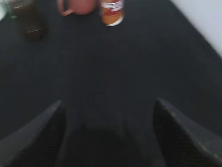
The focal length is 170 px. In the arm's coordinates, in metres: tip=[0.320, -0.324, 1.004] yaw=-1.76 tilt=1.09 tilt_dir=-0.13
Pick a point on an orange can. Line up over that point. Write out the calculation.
Orange can: pixel (112, 12)
Going straight down, the gripper lands at: (122, 163)
Offset right in the picture: about -0.002 m
Offset up in the picture: about 0.309 m
Picture right, in the arm's axes = (cos(yaw), sin(yaw)) = (cos(-1.76), sin(-1.76)) = (-0.188, -0.982)
Picture up, in the arm's axes = (-sin(yaw), cos(yaw)) = (0.982, -0.188)
Move = offset right * picture right + offset up * picture up = -0.002 * (-0.188, -0.982) + 0.309 * (0.982, -0.188) = (0.304, -0.056) m
New position = tip + move = (0.320, -0.324) + (0.304, -0.056) = (0.624, -0.380) m
Length of the move = sqrt(0.304^2 + (-0.056)^2) = 0.309 m
Already lined up (within 0.02 m)? 0.309 >= 0.02, so no
